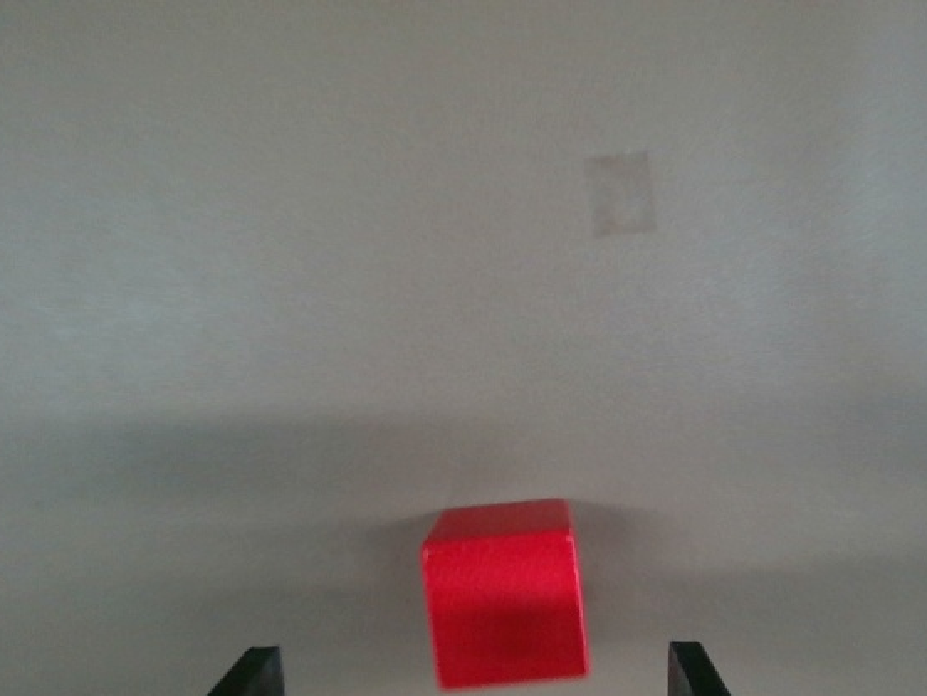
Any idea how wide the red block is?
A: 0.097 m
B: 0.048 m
B
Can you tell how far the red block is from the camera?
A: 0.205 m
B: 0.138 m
A
